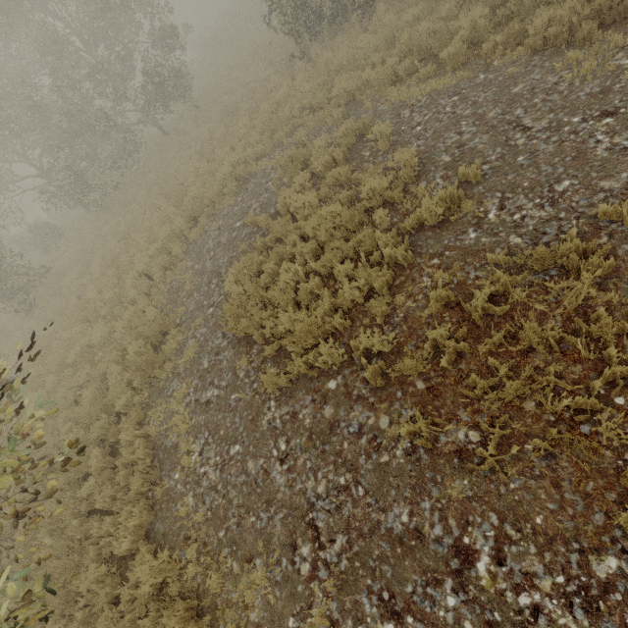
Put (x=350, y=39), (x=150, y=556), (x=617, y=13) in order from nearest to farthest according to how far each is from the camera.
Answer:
1. (x=150, y=556)
2. (x=617, y=13)
3. (x=350, y=39)

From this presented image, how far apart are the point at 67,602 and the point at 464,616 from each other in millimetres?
7015

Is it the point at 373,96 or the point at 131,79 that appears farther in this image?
the point at 131,79

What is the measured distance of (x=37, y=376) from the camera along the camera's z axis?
11688mm

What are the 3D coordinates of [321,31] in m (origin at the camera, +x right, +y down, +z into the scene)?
(0.36, -13.74, 15.30)

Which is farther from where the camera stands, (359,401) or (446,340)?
(359,401)

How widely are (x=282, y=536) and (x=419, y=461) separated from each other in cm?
226

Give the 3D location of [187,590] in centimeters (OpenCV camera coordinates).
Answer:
(-194, 424, 482)

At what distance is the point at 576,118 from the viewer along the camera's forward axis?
551 cm

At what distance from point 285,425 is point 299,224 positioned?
16.2 feet

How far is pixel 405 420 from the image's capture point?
14.0 ft

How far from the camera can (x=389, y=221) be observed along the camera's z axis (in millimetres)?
6660

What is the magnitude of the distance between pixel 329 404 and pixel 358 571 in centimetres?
215

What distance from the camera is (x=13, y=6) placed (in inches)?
577

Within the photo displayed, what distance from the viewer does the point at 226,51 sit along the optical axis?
28.3 metres

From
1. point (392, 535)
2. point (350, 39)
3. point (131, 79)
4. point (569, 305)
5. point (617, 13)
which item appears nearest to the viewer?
point (392, 535)

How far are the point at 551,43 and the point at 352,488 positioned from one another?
32.2 feet

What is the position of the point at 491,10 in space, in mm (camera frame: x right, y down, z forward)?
(4733, -8115, 8391)

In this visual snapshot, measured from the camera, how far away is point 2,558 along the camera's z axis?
7.17 meters

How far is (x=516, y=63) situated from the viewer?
7.11 meters

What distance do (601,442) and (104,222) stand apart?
2154 cm

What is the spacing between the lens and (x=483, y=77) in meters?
7.50

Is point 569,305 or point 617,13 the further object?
point 617,13
